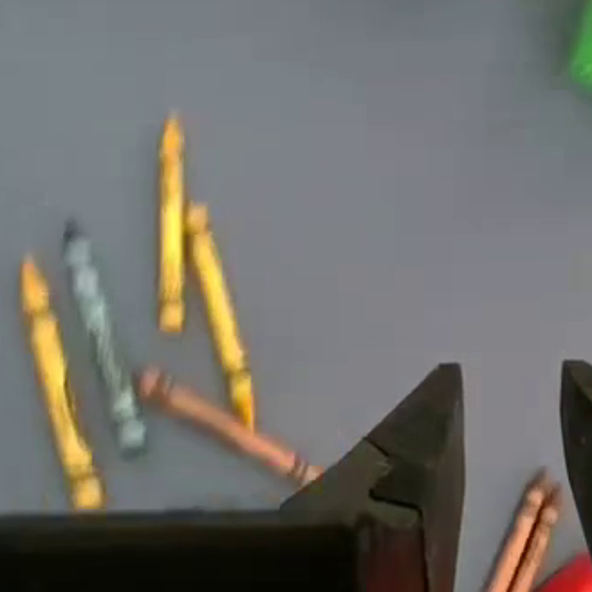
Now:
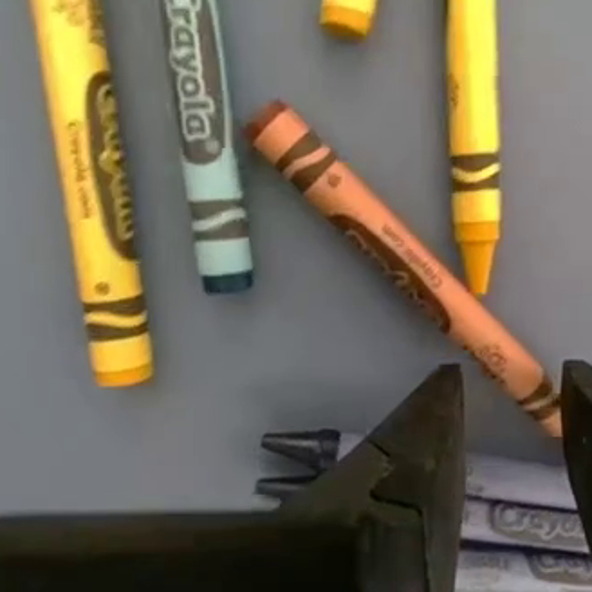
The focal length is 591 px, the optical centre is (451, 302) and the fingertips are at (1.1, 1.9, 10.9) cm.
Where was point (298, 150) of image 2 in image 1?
[159, 383]
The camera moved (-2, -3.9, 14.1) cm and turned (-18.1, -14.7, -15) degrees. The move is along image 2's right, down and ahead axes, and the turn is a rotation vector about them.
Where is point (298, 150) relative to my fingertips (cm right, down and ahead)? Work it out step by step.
Match in image 1: (159, 383)
Lens distortion: small
With the camera's turn undone = (159, 383) rotated by (18.1, 14.7, 15) degrees = (338, 142)
Shift in x = 338 − 298 = 40 px
Pixels from centre = 338 − 451 = -113 px
Depth = (focal length × move right − pixels from centre × move ahead) / shift = (591 × (-2) − (-113) × 14.1) / 40 = (-1182 − (-1593.3)) / 40 = 411.3 / 40 = 10.3 cm
Right of the camera = (x − centre x) × depth / focal length = (298 − 451) × 10.3 / 591 = -2.7 cm
Down from the camera = (y − centre y) × depth / focal length = (150 − 302) × 10.3 / 591 = -2.6 cm
From the fingertips = (right, down, depth) − fingertips = (-2.7, -2.6, 10.3) − (1.1, 1.9, 10.9) = (-3.8, -4.5, -0.6) cm
Would closing now pinch that exact spot? no
